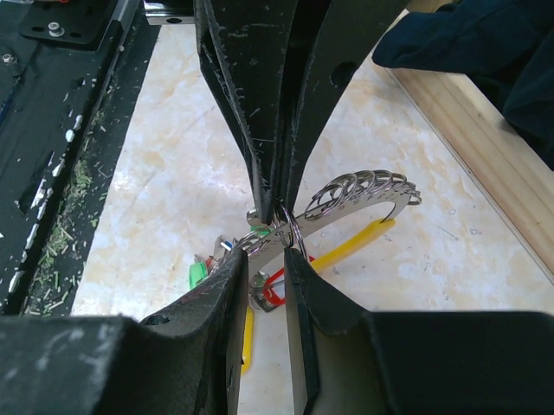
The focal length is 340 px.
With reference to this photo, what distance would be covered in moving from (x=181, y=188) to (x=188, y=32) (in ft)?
0.607

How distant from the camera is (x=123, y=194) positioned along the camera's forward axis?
10.67 inches

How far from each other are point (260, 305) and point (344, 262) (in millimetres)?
75

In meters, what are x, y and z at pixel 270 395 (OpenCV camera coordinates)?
(-0.004, 0.123, 0.224)

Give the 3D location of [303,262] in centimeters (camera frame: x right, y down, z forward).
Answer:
(1.0, 1.9, 12.6)

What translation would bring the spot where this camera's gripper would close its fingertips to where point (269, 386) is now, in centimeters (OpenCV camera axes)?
(-0.1, 9.8, 7.7)

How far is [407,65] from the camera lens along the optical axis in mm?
299

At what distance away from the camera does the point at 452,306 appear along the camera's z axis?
0.261 m

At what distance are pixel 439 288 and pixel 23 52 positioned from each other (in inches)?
16.56

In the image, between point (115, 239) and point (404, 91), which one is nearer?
point (115, 239)

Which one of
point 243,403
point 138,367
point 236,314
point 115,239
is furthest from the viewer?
point 115,239

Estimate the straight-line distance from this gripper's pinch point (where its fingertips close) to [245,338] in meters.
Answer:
0.112

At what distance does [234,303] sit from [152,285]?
168 mm

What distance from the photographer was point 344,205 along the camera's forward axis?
156 mm

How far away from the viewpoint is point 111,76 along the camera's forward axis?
1.111ft

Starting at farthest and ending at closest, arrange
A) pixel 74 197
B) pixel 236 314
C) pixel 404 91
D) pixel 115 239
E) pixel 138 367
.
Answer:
1. pixel 404 91
2. pixel 74 197
3. pixel 115 239
4. pixel 236 314
5. pixel 138 367

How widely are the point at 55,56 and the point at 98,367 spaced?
38.0 cm

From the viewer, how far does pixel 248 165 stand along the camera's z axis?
153 millimetres

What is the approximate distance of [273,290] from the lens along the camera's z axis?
0.247m

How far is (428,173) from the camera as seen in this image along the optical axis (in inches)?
12.19

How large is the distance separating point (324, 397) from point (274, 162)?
8.0 centimetres

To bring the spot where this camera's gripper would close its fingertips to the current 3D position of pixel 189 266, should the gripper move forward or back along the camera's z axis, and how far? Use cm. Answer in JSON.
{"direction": "forward", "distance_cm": 10.3}

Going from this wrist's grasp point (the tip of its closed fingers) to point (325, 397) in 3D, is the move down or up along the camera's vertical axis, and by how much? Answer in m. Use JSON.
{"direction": "down", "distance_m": 0.017}

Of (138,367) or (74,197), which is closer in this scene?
(138,367)

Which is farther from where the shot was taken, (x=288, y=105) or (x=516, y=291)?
(x=516, y=291)

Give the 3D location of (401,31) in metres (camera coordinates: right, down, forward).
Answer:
(0.112, -0.161, 0.302)

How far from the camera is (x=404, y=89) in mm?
345
